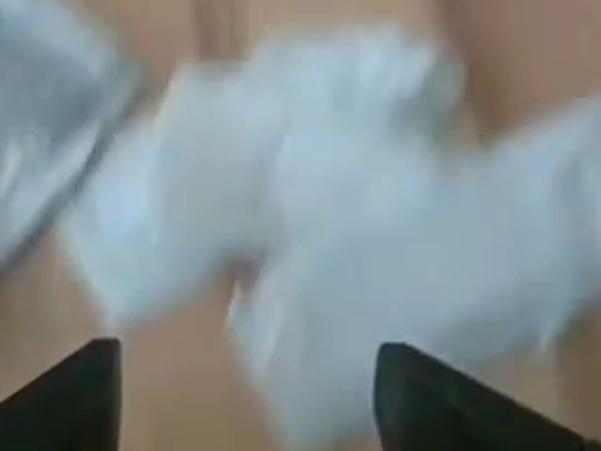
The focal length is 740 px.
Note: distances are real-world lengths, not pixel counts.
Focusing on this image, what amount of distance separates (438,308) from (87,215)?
7.3 cm

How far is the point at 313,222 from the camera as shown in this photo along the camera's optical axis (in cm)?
15.0

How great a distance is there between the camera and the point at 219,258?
151 mm

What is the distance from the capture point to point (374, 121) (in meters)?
0.155

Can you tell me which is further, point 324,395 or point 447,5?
point 447,5

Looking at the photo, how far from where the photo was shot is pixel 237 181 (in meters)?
0.154

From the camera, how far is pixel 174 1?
164 mm

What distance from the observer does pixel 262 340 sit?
0.146 metres

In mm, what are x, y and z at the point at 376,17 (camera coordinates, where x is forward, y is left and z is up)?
(165, -16, 45)

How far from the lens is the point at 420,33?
0.540ft

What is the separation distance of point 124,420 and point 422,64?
9.5 cm

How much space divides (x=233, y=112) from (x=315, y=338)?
0.050m

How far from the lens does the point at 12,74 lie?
155mm

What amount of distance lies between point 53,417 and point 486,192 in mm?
103

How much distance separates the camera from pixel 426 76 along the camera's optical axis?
0.158 meters

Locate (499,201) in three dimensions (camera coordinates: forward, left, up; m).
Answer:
(0.152, -0.038, 0.004)

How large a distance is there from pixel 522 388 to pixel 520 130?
0.052m

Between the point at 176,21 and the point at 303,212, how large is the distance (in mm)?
52

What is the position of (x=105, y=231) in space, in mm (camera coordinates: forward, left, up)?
(150, 41, -1)
